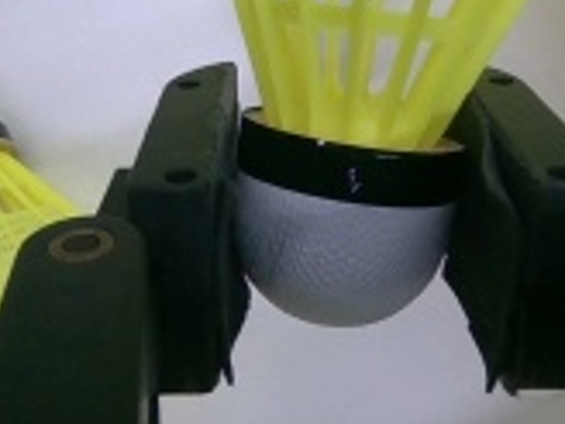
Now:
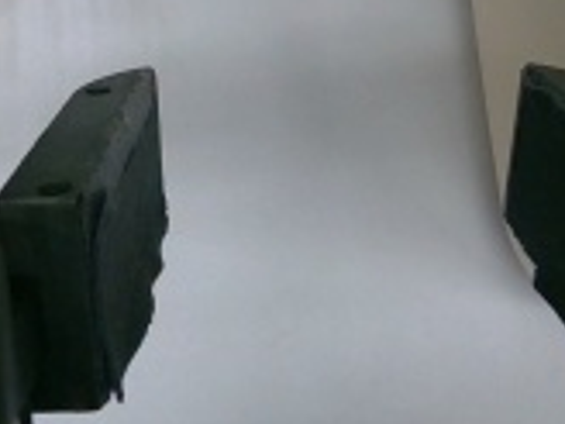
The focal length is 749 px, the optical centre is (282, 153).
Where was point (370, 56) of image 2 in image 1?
out of view
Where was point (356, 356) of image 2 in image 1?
out of view
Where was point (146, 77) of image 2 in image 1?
on the gripper
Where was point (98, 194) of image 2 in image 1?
on the gripper
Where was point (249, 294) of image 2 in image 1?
out of view
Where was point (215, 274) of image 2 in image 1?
out of view
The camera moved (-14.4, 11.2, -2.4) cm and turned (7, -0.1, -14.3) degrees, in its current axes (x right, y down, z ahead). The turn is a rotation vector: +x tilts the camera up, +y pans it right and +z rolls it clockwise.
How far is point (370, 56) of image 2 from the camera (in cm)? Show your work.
Match in image 1: out of view, so can't triangulate
Estimated depth ≈ 20.7 cm
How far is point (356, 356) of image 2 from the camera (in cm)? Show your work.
Match in image 1: out of view, so can't triangulate
Estimated depth ≈ 19.7 cm
